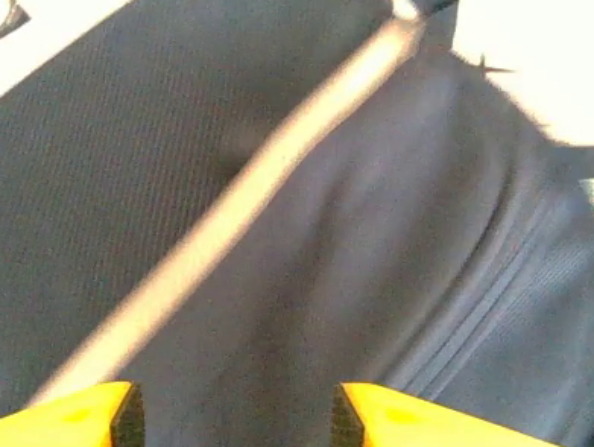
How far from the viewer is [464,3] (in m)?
0.392

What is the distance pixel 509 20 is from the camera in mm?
399

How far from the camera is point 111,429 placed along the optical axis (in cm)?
7.3

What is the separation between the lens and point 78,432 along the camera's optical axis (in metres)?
0.072

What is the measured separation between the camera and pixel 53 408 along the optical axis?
7.9 cm

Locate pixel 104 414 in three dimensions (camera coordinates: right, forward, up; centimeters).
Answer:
(-2.5, 7.7, -2.5)

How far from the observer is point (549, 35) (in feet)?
1.328

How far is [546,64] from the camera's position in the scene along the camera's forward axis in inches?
15.66

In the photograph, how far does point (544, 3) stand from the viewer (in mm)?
410

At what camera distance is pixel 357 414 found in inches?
3.20
